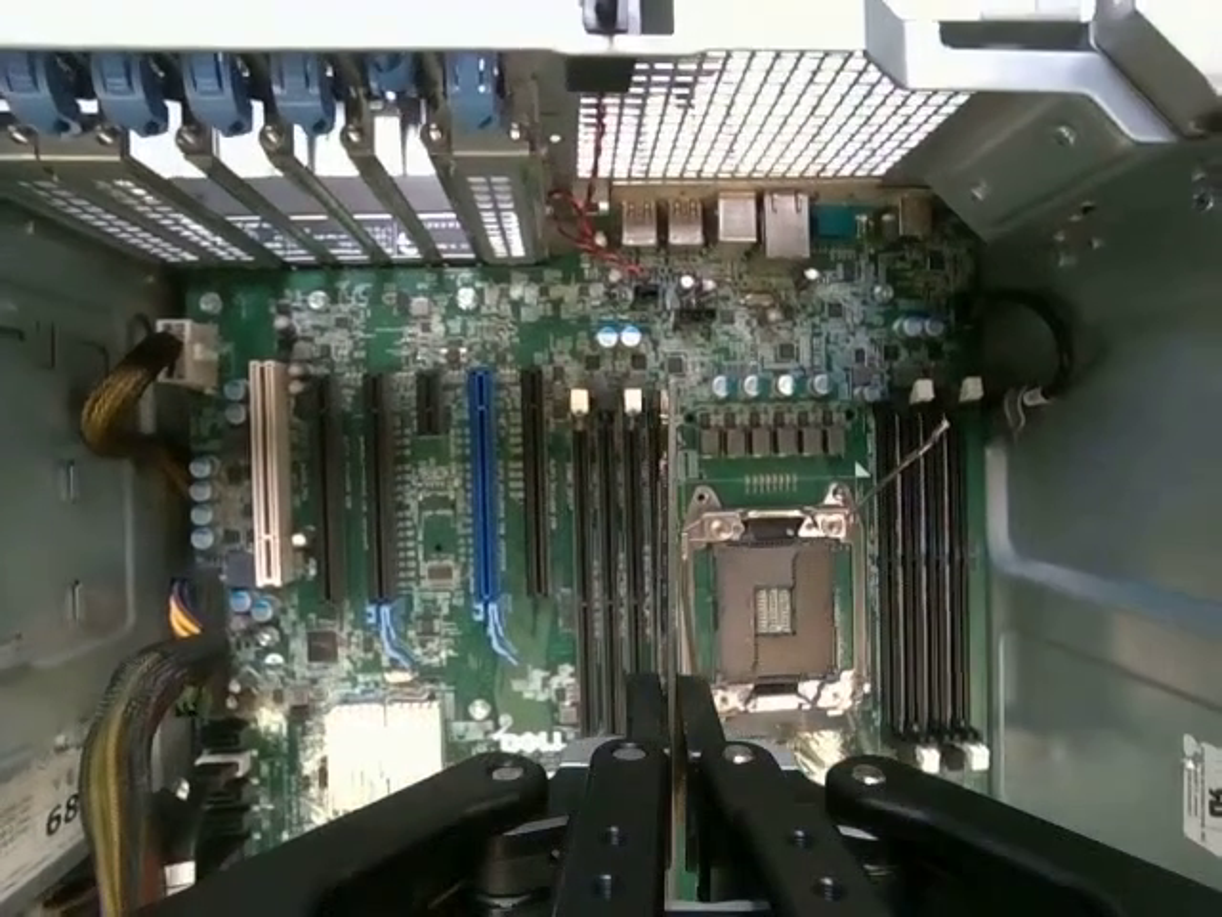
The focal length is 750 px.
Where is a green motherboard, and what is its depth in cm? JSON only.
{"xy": [558, 463], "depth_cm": 30.3}
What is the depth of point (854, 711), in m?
0.308
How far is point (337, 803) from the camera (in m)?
0.297
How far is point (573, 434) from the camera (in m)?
0.301
